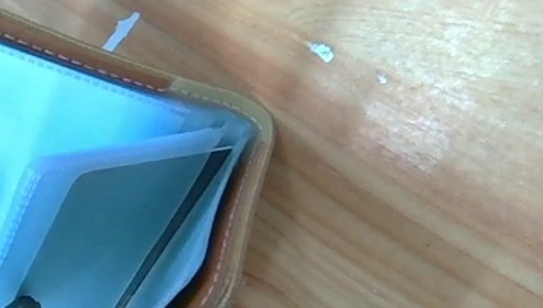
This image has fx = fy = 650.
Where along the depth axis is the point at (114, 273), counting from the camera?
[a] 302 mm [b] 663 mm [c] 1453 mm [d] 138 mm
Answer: d
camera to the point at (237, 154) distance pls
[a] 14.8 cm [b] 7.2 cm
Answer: a
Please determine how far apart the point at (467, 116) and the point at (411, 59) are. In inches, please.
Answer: 0.6 in
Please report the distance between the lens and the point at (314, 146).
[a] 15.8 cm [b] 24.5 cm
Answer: a
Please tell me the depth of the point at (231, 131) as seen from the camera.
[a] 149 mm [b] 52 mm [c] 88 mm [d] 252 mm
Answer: a
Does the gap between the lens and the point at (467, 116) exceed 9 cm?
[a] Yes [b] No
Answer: a
